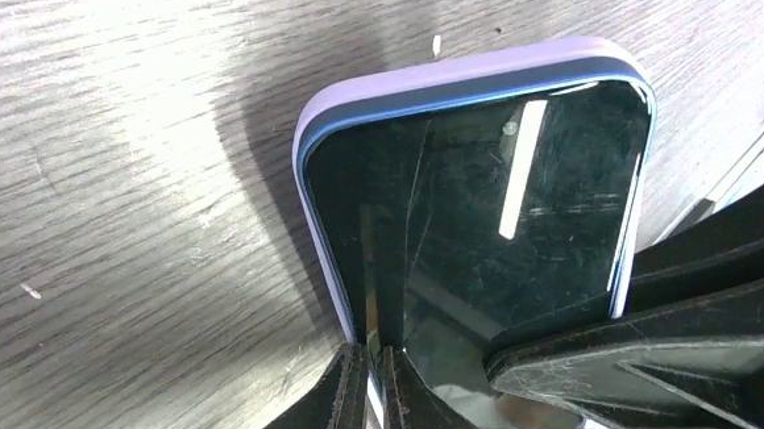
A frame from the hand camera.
Looking at the picture, what's the actual width of the phone at (469, 186)?
Answer:
roughly 7.3 cm
The phone at (469, 186) — depth?
Answer:
The phone at (469, 186) sits about 10.9 cm away.
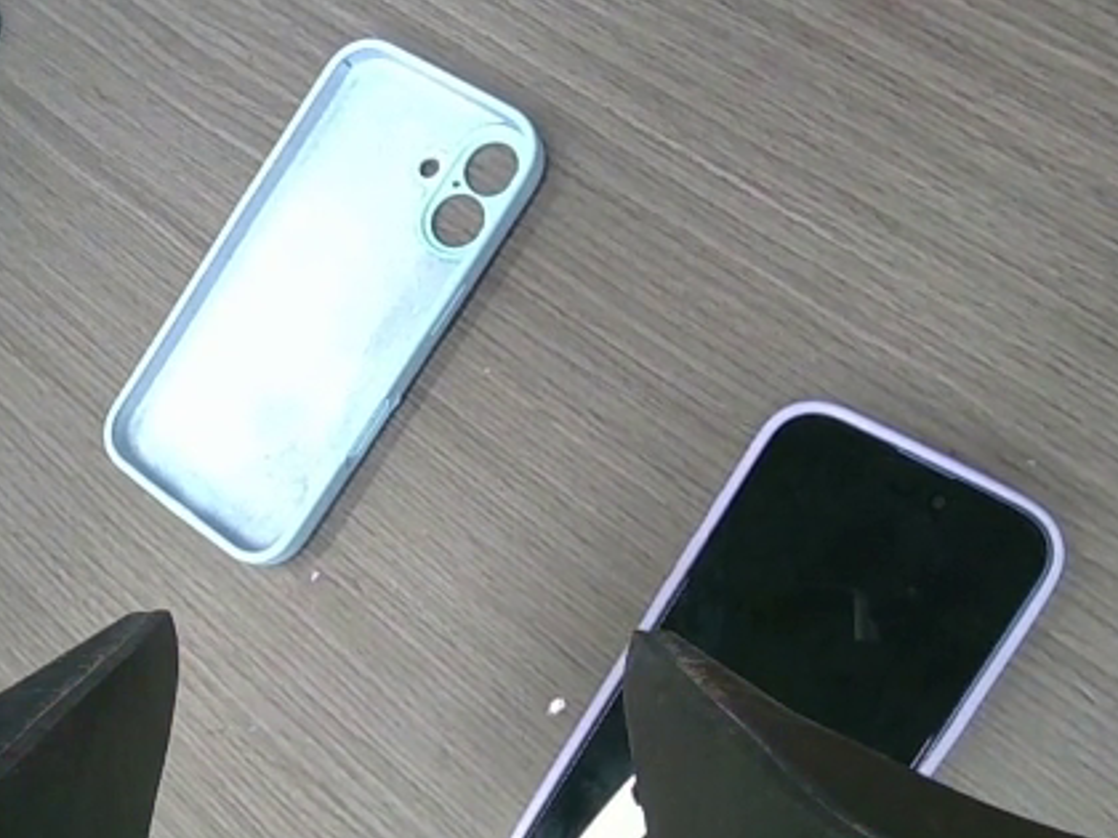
The light blue case at (323, 293) — depth?
Answer:
The light blue case at (323, 293) sits about 31.1 cm away.
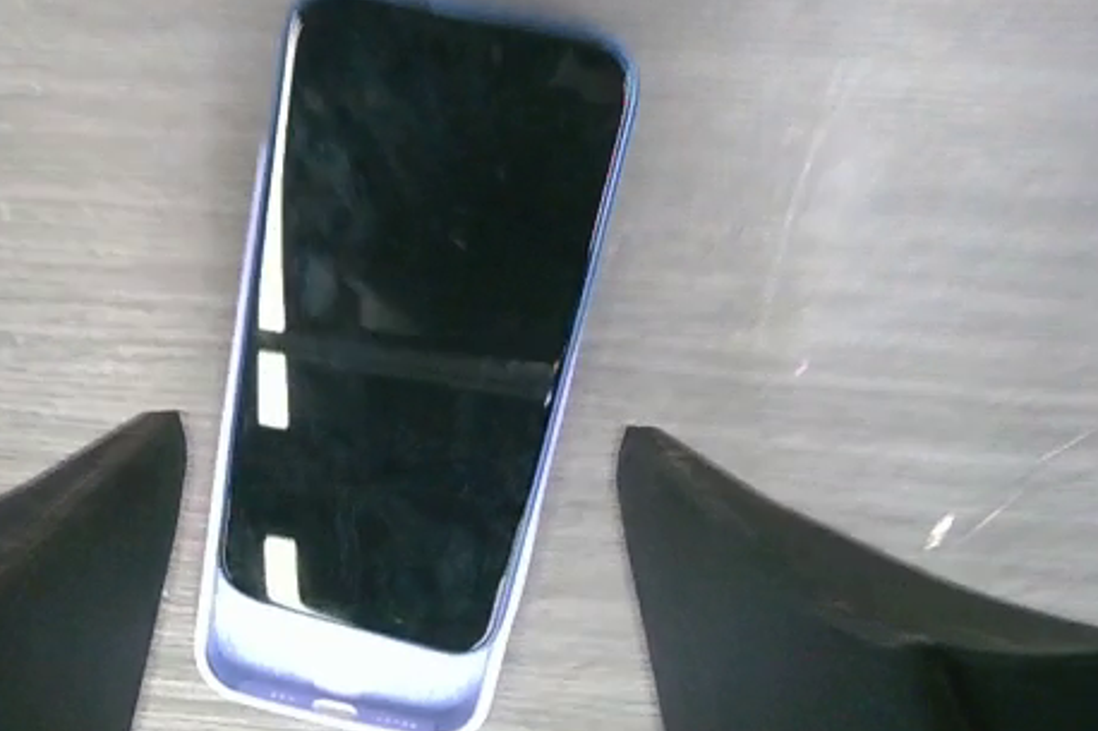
The phone at (449, 137) — depth?
Answer:
The phone at (449, 137) sits about 19.2 cm away.
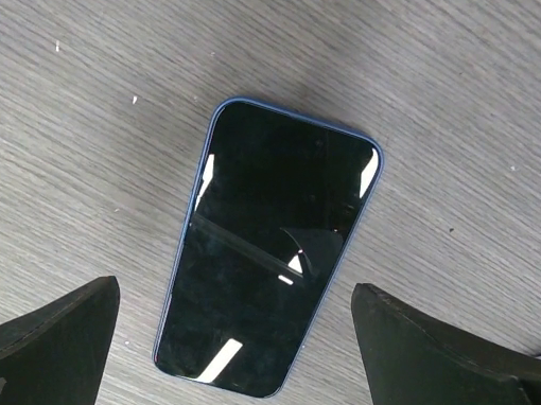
The phone at (284, 182) — depth?
Answer:
The phone at (284, 182) sits about 17.0 cm away.
